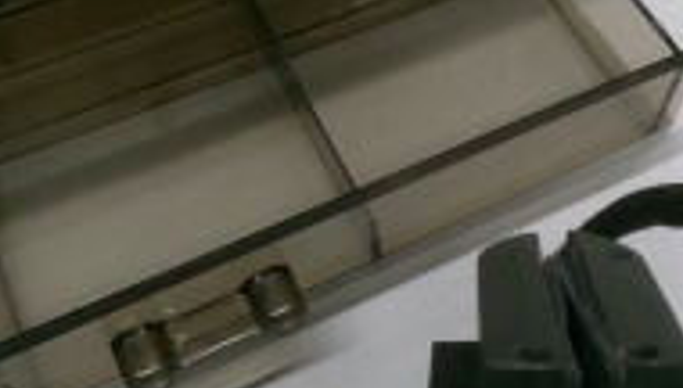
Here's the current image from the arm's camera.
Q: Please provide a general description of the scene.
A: A see-through, smoky-tinted container with internal dividers rests on a pale surface. A shiny metal handle is attached to its front panel. The dark jaws of a gripper are visible in the lower right corner, close to the container.
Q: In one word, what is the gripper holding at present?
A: Nothing
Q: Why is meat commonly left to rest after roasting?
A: Resting allows the meat to retain more of its juices when it is carved.
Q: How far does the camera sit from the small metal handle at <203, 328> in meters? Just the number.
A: 0.150
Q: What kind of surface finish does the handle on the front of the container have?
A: Shiny and metallic
